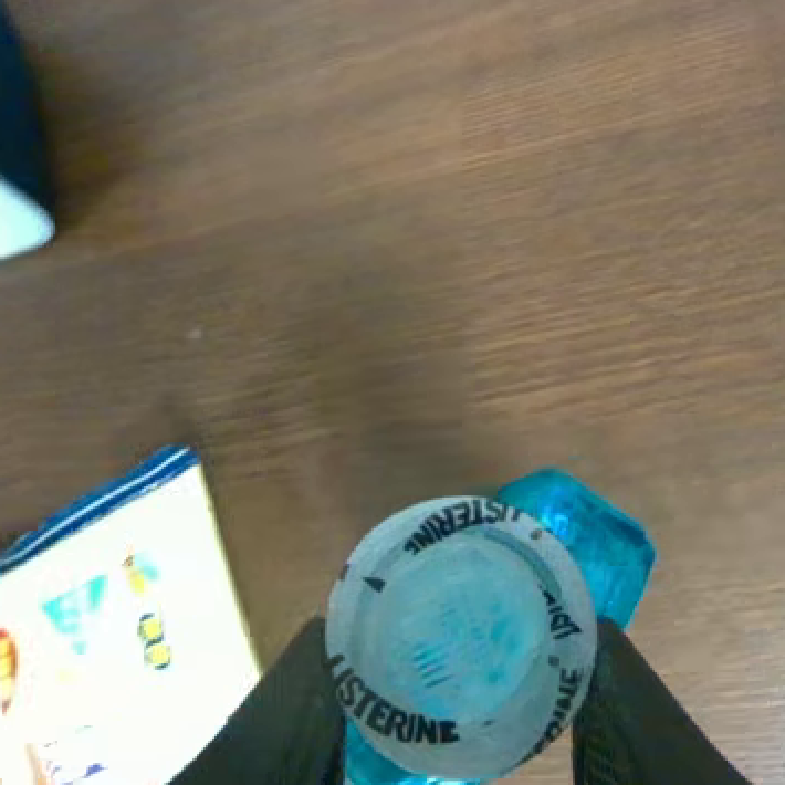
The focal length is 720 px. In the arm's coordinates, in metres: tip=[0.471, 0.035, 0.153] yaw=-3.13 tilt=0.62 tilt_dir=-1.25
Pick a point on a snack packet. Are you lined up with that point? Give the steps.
Snack packet: pixel (105, 660)
Going straight down, the gripper lands at: (454, 658)
Gap right in the picture ≈ -0.152 m
Gap up in the picture ≈ -0.032 m
Picture right, in the arm's axes = (cos(yaw), sin(yaw)) = (cos(-3.13), sin(-3.13)) = (-1.000, -0.012)
Picture up, in the arm's axes = (-sin(yaw), cos(yaw)) = (0.012, -1.000)
Move = gap right × picture right + gap up × picture up = -0.152 × (-1.000, -0.012) + (-0.032) × (0.012, -1.000) = (0.152, 0.034) m
Goal = tip + move = (0.471, 0.035) + (0.152, 0.034) = (0.623, 0.069) m
Distance to move = √(0.152² + 0.034²) = 0.156 m
Lined up (within 0.02 m)? 0.156 ≥ 0.02, so no
